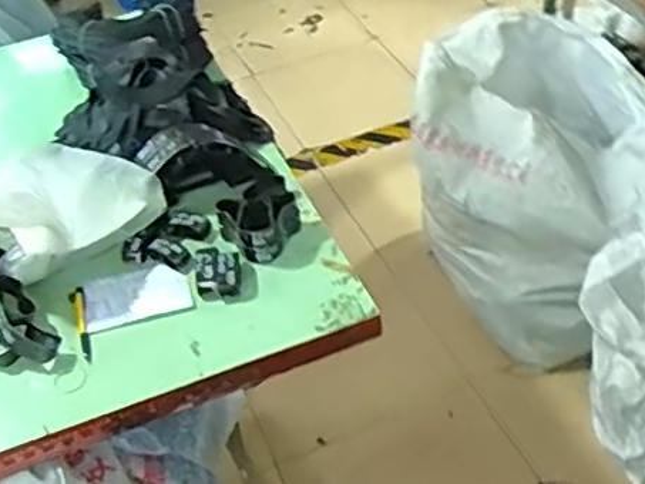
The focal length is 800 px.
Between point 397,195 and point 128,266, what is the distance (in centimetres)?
129.1

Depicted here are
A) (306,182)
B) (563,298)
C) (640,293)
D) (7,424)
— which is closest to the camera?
(7,424)

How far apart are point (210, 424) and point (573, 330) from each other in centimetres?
107.9

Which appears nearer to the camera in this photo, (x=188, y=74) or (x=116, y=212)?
(x=116, y=212)

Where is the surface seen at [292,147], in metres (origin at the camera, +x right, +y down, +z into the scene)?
(-0.108, -0.340, 2.878)

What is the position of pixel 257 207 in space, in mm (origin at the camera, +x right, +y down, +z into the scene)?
(-99, -53, 1214)

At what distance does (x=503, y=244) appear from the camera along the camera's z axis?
1.853 m

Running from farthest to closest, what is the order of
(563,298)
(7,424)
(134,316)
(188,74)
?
1. (563,298)
2. (188,74)
3. (134,316)
4. (7,424)

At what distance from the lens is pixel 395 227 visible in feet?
7.486

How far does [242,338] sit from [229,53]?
1910mm

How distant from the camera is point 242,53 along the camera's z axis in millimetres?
2842

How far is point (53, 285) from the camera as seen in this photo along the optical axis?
111.1 cm

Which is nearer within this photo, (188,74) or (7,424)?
(7,424)

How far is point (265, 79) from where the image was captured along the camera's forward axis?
2.778 meters

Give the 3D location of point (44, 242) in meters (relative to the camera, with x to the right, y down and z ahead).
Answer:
(-0.374, 0.001, 1.071)

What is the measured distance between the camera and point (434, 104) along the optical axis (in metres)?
1.862

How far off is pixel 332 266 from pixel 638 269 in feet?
2.552

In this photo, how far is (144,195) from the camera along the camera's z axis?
1181 millimetres

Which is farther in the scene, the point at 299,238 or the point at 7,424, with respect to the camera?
the point at 299,238

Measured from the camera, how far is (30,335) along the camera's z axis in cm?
106.1

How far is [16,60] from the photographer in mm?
1566

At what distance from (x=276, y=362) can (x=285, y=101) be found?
1.919 meters

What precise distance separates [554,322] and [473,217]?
31.7cm
